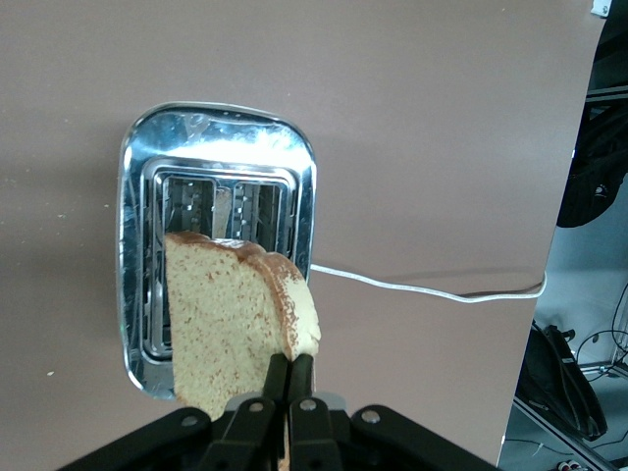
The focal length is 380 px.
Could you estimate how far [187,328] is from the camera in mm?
211

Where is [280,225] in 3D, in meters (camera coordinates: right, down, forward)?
(-0.030, -0.010, 0.318)

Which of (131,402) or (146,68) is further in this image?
(131,402)

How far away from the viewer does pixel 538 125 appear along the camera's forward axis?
0.588 meters

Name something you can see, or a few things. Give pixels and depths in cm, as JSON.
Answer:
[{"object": "toaster", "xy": [217, 147], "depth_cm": 28.3}, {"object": "bread", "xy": [221, 314], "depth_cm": 18.6}]

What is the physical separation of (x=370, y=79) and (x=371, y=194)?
0.150 meters

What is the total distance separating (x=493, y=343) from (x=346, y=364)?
0.278 meters

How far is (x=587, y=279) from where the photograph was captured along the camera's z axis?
1643mm

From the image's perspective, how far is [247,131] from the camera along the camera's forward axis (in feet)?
0.946

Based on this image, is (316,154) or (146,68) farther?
(316,154)

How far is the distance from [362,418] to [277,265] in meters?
0.074

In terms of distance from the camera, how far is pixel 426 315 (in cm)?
60.7

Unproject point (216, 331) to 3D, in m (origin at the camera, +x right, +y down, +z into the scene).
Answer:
(-0.050, 0.047, 0.190)

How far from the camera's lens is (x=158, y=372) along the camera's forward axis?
309 millimetres

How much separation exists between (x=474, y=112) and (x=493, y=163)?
0.085 meters

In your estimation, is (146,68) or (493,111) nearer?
(146,68)

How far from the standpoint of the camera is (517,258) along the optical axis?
25.07 inches

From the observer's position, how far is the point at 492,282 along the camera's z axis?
2.073ft
